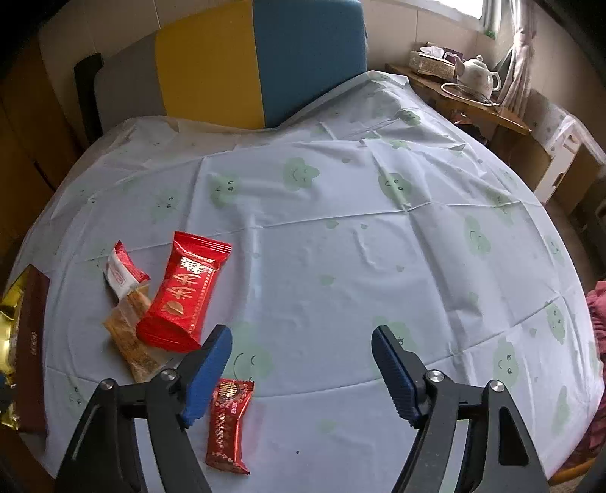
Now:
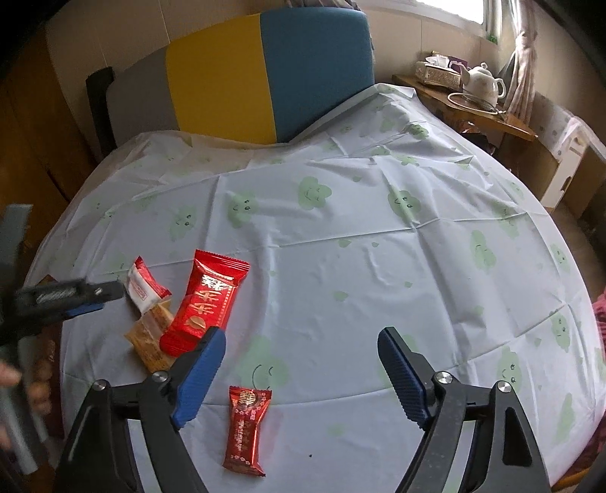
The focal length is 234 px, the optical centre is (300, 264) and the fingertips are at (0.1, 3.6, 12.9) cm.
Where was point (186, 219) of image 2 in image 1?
[168, 201]
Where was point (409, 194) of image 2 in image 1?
[400, 176]
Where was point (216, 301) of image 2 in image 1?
[195, 285]
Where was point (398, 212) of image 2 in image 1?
[389, 194]
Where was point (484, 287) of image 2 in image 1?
[479, 274]
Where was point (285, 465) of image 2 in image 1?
[271, 462]
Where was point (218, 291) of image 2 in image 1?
[197, 274]
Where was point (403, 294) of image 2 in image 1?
[395, 278]
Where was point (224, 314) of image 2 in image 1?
[204, 299]
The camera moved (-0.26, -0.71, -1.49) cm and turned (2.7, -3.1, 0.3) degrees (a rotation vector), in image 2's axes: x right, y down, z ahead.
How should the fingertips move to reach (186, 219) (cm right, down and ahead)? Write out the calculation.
Match in image 1: (168, 201)
Lens distortion: too large to triangulate
Estimated depth ~ 30.9 cm
Right of the camera ~ -16.9 cm
Down from the camera ~ -6.7 cm
Offset = (right, down, depth) - fingertips = (-16.9, -6.7, 30.9) - (0.1, 3.6, 12.9) = (-17.0, -10.3, 18.0) cm
Would the fingertips close on that exact spot? no
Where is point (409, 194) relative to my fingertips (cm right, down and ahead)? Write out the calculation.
Match in image 1: (400, 176)
Lens distortion: too large to triangulate
Estimated depth ~ 28.9 cm
Right of the camera ~ 15.1 cm
Down from the camera ~ -9.8 cm
Offset = (right, down, depth) - fingertips = (15.1, -9.8, 28.9) - (0.1, 3.6, 12.9) = (15.0, -13.4, 16.0) cm
Would the fingertips close on that exact spot? no
